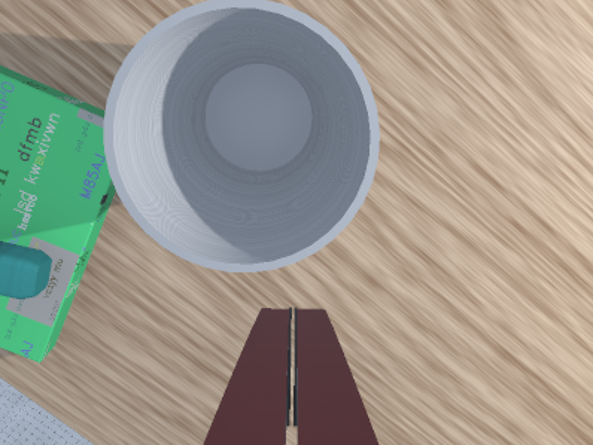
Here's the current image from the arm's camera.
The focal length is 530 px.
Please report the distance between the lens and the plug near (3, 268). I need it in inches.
~9.7 inches
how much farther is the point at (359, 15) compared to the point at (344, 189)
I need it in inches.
~3.0 inches
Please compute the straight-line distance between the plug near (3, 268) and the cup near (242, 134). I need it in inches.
~5.1 inches
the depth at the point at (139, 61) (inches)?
~6.3 inches
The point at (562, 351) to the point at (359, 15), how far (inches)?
~8.7 inches
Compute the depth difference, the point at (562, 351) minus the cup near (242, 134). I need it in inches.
~1.6 inches
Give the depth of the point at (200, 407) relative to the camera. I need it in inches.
~12.4 inches
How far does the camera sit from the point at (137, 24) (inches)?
~10.1 inches
